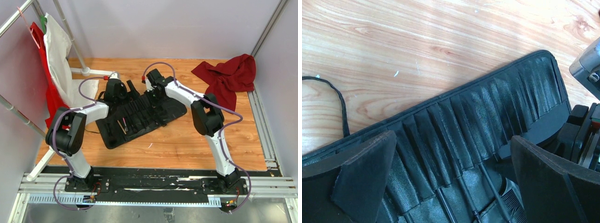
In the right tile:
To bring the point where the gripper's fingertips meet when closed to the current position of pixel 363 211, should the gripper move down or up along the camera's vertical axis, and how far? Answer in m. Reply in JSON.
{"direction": "down", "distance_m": 0.029}

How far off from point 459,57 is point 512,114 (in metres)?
0.098

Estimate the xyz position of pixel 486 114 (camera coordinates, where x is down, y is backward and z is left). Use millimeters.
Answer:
(4, -237, -41)

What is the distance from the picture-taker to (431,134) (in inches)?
8.03

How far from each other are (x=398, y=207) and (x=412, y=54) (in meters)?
0.150

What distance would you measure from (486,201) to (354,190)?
18.6 centimetres

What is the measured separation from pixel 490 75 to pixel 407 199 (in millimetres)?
165

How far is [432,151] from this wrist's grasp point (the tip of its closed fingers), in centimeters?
6.1

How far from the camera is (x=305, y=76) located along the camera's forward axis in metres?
0.160

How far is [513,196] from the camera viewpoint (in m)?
0.259

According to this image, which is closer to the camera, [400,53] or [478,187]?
[400,53]

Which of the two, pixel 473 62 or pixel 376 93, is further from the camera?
pixel 473 62

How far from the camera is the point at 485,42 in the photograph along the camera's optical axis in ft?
0.811

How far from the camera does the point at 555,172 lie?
8.2cm

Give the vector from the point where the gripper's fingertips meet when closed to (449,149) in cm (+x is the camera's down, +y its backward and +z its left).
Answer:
(2.0, -6.3, 0.3)

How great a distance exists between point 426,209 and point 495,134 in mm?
114

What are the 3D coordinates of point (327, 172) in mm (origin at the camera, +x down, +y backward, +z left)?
(22, -73, 45)

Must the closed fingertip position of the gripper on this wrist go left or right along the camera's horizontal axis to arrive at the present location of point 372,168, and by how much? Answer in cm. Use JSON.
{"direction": "left", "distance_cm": 4.3}

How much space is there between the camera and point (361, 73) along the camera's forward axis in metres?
0.181

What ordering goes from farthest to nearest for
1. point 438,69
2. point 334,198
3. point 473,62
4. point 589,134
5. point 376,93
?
point 473,62 > point 438,69 > point 376,93 > point 589,134 > point 334,198

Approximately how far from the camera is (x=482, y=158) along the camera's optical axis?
0.769ft

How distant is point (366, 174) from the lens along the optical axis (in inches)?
3.94

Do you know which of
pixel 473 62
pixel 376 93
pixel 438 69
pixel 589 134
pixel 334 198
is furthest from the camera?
pixel 473 62

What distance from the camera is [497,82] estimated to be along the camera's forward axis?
0.247 meters

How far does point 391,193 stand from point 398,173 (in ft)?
0.064

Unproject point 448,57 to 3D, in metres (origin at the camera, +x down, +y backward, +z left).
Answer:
(-0.059, -0.222, 0.003)

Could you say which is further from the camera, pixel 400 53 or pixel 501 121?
pixel 501 121
